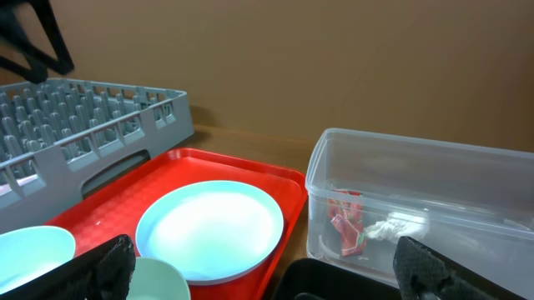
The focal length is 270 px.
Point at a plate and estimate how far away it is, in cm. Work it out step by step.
Location: (210, 228)
Endpoints: (136, 232), (281, 232)
Size in the image = 281 - 136 = 145 px
True size ~ 17.8 cm
Depth = focal length * true size / size in the image = 270 * 17.8 / 145 = 33.1 cm
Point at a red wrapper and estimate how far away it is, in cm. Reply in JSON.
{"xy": [344, 211], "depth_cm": 27.4}
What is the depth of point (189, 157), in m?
0.546
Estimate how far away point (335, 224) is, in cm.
28.9
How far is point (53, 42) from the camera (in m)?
0.244
